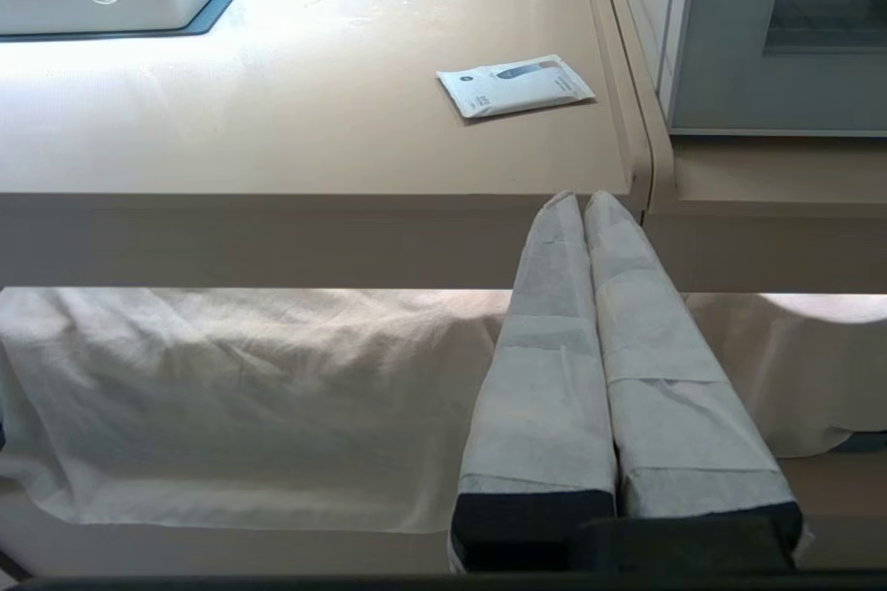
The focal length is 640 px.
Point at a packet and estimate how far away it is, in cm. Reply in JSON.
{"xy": [533, 84], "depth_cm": 57.5}
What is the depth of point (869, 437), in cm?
82.4
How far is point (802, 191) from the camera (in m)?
0.467
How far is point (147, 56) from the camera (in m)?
0.642
